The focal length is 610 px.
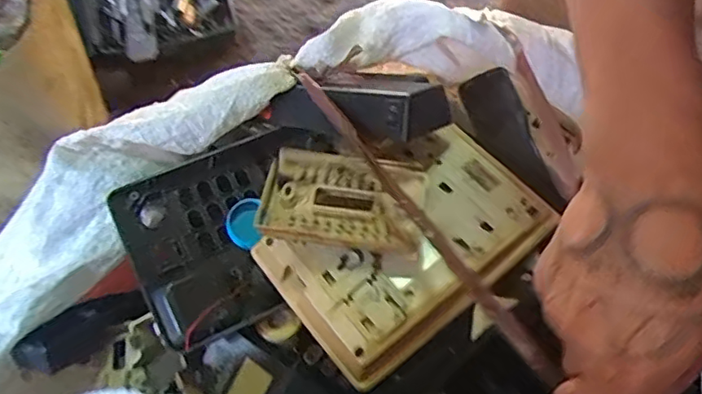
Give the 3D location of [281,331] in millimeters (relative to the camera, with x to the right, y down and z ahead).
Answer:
(-54, 105, 476)

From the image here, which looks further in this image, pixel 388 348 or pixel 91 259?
pixel 91 259

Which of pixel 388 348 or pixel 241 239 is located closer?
pixel 388 348

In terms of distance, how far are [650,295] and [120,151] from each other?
399mm

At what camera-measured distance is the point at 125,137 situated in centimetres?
49.0

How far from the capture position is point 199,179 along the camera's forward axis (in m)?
0.498

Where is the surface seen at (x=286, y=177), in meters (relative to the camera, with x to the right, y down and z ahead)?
(-0.048, -0.015, 0.454)

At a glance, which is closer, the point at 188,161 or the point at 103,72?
the point at 188,161

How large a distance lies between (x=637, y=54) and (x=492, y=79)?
213 mm

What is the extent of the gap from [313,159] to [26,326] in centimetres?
24.5

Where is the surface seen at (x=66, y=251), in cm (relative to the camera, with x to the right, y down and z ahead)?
(-22.3, 4.3, 47.8)

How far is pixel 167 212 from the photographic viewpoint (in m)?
0.489

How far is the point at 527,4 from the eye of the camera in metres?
0.598

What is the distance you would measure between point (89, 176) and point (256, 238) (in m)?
0.140

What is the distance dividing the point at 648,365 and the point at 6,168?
33.31 inches

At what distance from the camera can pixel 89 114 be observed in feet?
2.915

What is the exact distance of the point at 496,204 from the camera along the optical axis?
1.504 feet

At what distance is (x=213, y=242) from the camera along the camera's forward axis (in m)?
0.488

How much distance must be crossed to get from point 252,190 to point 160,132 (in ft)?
0.286

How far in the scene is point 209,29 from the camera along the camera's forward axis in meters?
1.388

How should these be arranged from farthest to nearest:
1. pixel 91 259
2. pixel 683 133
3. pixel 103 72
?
pixel 103 72, pixel 91 259, pixel 683 133

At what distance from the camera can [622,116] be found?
27.5 centimetres

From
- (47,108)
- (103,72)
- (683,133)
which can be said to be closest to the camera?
(683,133)
